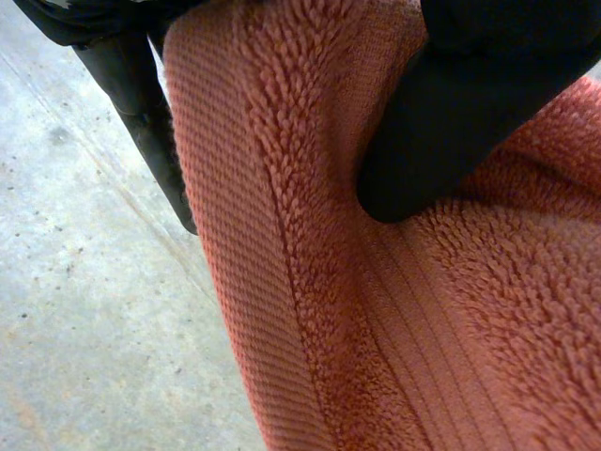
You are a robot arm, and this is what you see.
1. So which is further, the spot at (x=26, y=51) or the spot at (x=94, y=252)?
spot at (x=26, y=51)
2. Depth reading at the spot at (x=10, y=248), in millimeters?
686
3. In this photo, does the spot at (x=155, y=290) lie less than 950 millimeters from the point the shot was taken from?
yes
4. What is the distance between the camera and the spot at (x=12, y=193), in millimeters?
725
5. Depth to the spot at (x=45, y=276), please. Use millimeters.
679
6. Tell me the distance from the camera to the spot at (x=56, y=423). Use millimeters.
597
